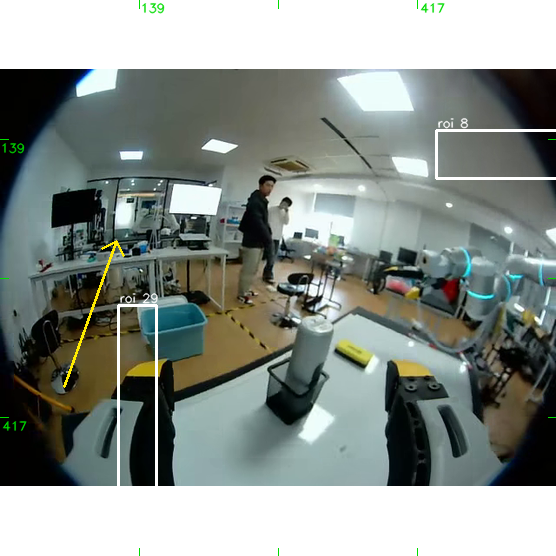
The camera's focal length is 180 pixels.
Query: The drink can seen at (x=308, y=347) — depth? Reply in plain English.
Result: I'd estimate 0.2 meters.
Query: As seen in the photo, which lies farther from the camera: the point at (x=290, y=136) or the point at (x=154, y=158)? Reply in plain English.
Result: The point at (x=154, y=158) is further away.
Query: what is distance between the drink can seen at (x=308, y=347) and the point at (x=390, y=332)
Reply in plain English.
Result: Somewhere around 0.6 meters.
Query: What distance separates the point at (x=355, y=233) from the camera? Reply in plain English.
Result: Looks like 4.7 meters.
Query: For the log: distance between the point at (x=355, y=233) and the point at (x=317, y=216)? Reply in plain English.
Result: Somewhere around 1.4 meters.
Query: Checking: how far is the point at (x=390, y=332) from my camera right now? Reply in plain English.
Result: 0.6 meters from the camera.
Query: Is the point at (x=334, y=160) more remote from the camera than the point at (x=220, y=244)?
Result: no
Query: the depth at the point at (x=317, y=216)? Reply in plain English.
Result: I'd say 5.4 meters.
